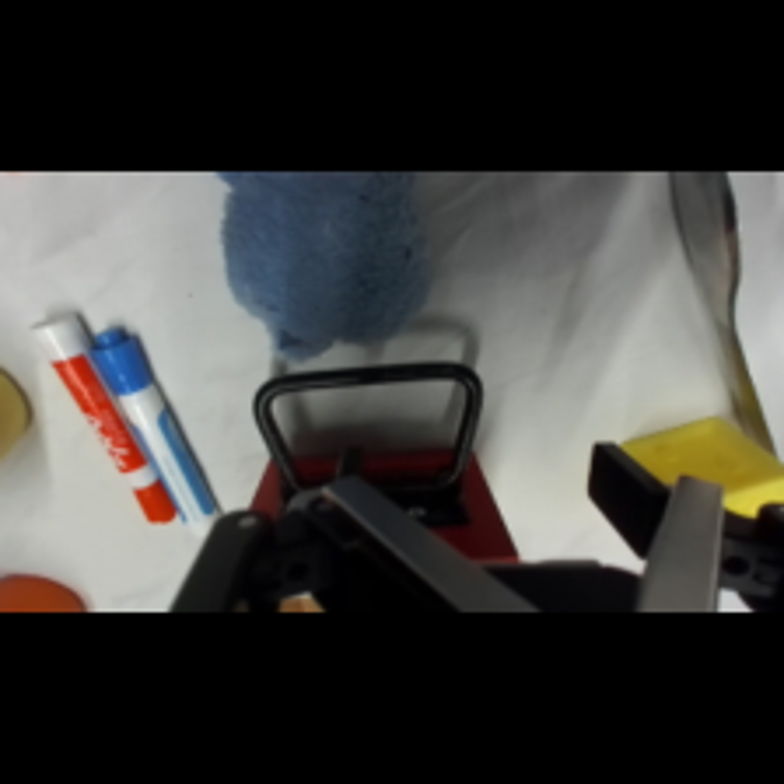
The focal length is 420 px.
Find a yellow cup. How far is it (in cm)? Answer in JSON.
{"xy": [15, 414], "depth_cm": 21.2}
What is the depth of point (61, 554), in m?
0.27
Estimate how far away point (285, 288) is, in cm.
14.9
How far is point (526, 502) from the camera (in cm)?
26.9
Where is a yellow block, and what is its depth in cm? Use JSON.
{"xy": [712, 449], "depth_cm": 22.9}
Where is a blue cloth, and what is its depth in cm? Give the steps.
Pixel: (323, 260)
Edges: (229, 267), (425, 258)
Span in the image = sqrt((425 - 229)^2 + (267 - 258)^2) = 196 px
Real span ≈ 7.2 cm
Depth = focal length * real span / span in the image = 420 * 7.2 / 196 = 15.4 cm
